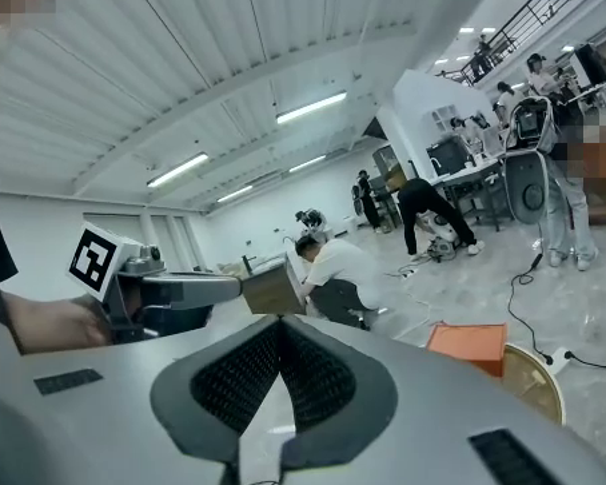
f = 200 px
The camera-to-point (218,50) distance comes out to 1.4 meters.
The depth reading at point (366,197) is 4.5 meters.
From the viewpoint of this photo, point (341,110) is 3.6 meters away.
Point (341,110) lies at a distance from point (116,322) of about 4.6 meters.
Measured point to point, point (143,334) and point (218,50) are 2.4 meters apart.
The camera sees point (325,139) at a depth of 4.6 meters.
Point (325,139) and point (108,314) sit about 5.2 meters from each other.
